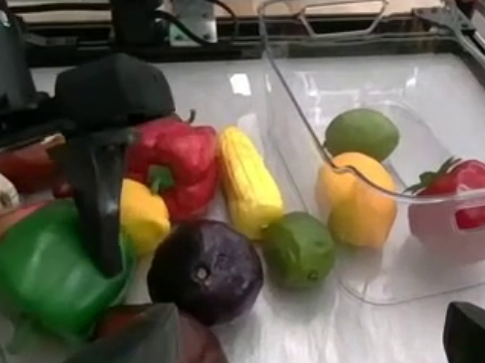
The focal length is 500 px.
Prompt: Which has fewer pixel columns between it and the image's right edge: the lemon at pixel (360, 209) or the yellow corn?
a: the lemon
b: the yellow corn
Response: a

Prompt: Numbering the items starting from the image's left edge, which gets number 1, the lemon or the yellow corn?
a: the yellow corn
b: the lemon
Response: a

